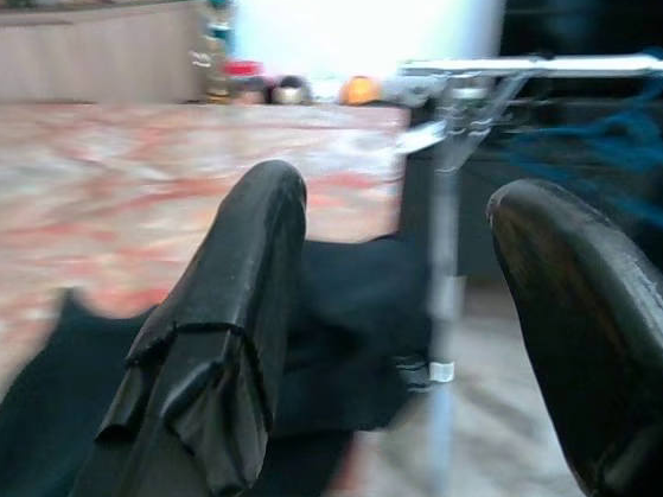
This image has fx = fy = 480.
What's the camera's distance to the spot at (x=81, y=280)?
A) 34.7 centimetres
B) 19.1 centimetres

A

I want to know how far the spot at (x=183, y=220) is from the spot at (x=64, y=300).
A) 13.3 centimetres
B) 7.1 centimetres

A

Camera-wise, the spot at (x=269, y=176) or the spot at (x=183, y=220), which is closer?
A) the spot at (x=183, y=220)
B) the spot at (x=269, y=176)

B

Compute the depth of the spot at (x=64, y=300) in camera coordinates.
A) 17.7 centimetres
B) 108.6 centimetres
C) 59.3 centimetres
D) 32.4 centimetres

D

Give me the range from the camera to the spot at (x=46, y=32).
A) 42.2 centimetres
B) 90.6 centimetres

B

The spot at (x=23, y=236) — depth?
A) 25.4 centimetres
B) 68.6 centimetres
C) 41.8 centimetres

C

